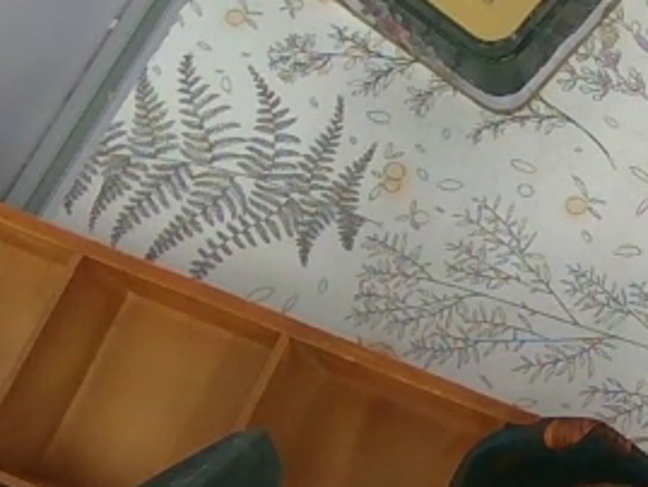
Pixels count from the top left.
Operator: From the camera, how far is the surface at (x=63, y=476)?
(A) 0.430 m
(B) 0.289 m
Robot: A
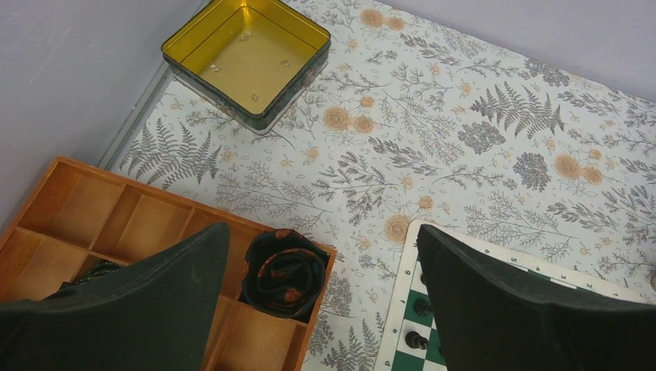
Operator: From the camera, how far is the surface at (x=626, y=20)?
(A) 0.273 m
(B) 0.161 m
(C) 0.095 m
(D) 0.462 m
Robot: D
